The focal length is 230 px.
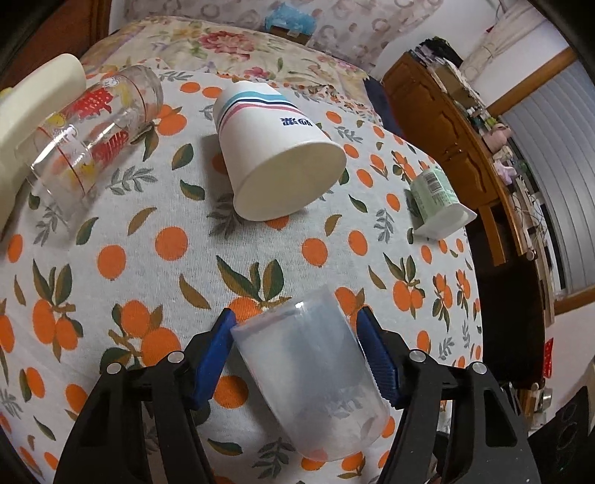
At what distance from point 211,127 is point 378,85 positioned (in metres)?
1.308

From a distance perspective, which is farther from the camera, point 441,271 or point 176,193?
point 441,271

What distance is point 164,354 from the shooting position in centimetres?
10.3

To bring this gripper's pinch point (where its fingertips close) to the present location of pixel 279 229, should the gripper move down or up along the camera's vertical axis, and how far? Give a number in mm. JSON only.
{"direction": "up", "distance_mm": 51}

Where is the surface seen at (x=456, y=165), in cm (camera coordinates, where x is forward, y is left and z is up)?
(104.8, -95.2, 52.1)

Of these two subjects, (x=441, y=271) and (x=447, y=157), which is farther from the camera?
(x=447, y=157)

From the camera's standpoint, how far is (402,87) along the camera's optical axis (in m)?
1.384

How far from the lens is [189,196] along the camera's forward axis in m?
0.136

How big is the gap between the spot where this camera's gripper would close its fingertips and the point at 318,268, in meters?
0.041

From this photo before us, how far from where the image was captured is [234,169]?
0.110m

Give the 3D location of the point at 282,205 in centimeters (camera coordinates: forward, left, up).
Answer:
(14.3, 0.9, 3.0)

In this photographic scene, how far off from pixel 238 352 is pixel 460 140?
1546 mm

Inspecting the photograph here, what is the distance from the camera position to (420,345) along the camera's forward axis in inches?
7.12

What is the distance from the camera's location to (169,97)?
15.0 cm

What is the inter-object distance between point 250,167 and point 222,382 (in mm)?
116

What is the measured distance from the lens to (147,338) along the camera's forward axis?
0.101 meters

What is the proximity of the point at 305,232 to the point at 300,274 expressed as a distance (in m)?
0.032

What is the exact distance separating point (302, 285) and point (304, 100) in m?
0.207

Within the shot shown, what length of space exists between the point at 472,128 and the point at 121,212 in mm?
1741

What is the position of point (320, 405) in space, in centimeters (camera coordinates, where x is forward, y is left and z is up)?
(9.3, -1.1, -7.4)

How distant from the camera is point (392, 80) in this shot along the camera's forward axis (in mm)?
1493

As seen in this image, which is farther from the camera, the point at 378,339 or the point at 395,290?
the point at 395,290

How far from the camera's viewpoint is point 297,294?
5.81 inches

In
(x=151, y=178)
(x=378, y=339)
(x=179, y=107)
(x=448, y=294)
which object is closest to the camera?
(x=378, y=339)

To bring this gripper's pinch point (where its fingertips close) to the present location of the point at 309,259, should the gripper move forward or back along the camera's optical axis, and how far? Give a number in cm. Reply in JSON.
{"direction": "forward", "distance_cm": 2.9}

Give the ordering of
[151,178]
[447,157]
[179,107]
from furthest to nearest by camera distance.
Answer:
1. [447,157]
2. [179,107]
3. [151,178]

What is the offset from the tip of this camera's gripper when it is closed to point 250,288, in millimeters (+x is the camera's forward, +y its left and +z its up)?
(5, 28, 13)
